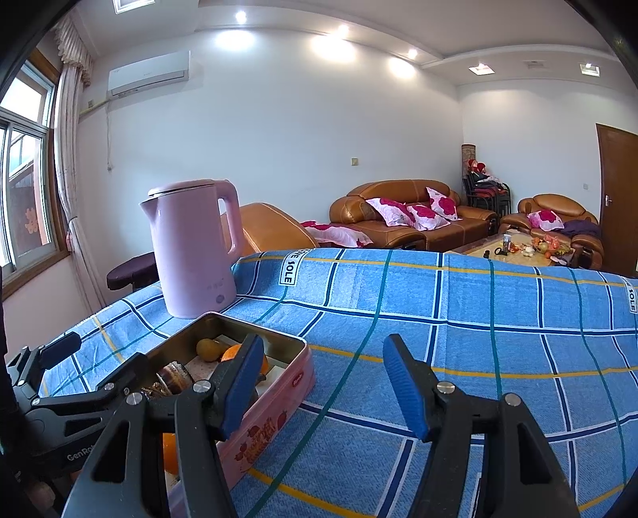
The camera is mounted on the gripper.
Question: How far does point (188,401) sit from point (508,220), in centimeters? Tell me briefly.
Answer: The direct distance between point (508,220) and point (188,401) works out to 341.6 centimeters.

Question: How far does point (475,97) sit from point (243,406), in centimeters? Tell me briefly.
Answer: The direct distance between point (243,406) and point (475,97) works out to 491.4 centimeters.

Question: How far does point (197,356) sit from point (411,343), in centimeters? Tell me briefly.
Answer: The direct distance between point (411,343) and point (197,356) works out to 25.4 centimeters.

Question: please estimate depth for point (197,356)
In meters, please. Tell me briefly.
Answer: The camera sees point (197,356) at a depth of 0.261 meters.

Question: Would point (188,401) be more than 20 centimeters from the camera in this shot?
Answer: no

